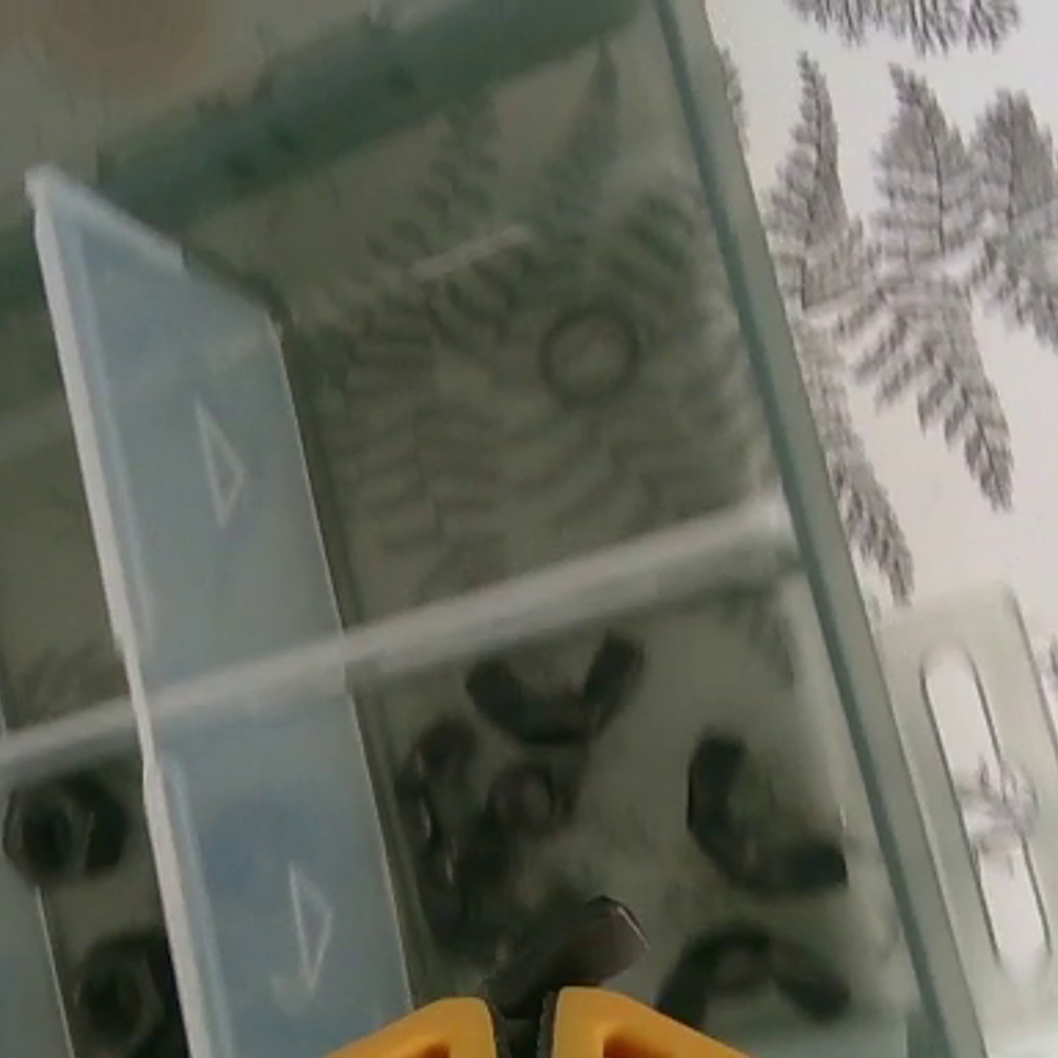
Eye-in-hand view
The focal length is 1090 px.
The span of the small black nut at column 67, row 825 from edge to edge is 0.8 inches.
